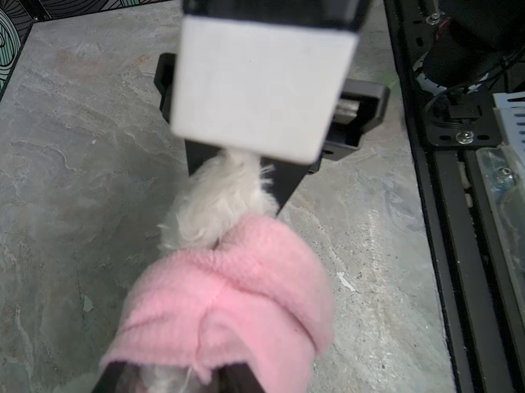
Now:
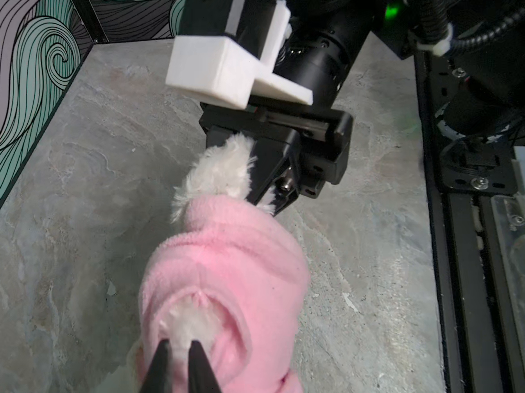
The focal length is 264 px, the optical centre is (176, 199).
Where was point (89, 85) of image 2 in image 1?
[33, 71]
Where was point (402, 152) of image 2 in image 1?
hidden
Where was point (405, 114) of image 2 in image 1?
[381, 71]
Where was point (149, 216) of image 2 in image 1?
[121, 215]
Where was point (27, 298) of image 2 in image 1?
out of view
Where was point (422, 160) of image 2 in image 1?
[404, 119]
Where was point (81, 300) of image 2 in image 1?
[55, 321]
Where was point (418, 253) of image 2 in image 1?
[409, 219]
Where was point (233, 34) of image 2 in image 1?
moved
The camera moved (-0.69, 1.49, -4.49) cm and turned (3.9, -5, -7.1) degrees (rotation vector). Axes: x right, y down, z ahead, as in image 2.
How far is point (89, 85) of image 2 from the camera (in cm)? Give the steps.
Same point in image 1: (33, 71)
Lens distortion: small, but non-square pixels can throw off triangulation
Depth ≈ 65.1 cm
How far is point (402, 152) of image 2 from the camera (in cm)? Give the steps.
Same point in image 1: hidden, so can't triangulate
Depth ≈ 37.5 cm
